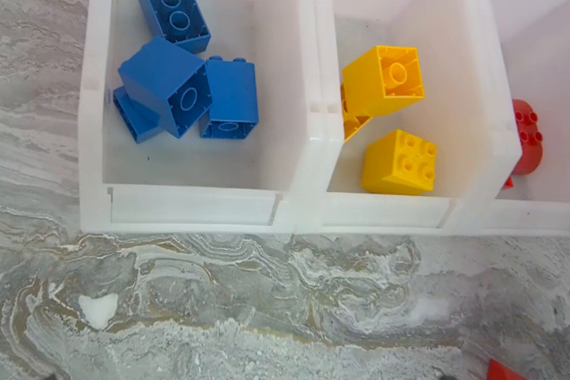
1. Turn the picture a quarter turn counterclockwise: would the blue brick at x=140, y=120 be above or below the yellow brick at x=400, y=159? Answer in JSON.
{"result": "below"}
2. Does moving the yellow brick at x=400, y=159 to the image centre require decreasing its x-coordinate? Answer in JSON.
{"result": "yes"}
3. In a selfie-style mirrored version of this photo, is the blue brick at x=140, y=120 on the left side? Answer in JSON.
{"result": "no"}
